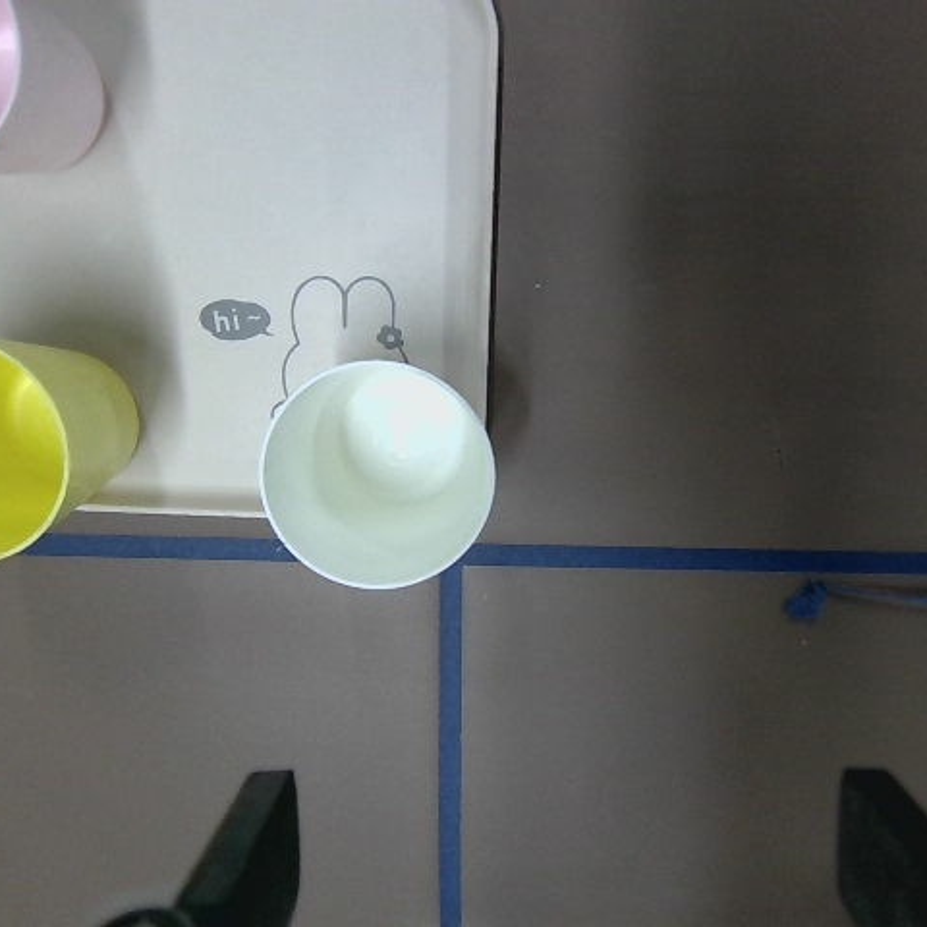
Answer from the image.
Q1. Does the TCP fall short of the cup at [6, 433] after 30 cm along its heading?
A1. no

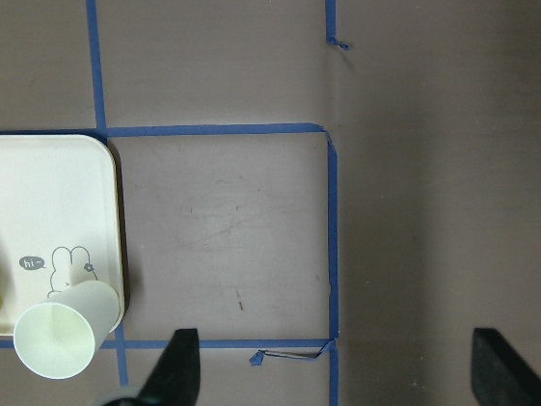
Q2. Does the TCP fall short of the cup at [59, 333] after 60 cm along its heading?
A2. no

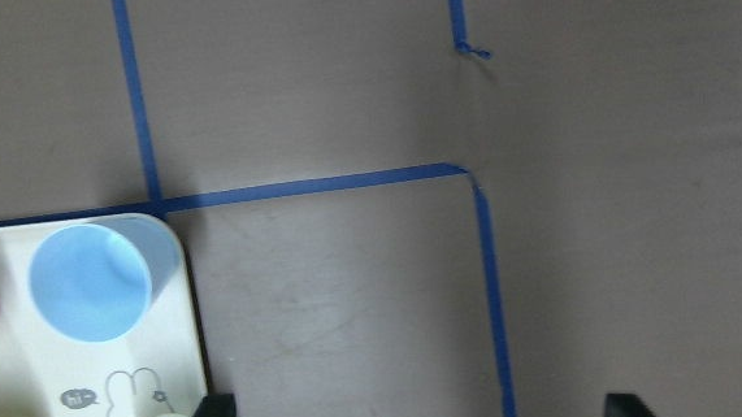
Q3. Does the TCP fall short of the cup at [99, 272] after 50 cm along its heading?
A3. no

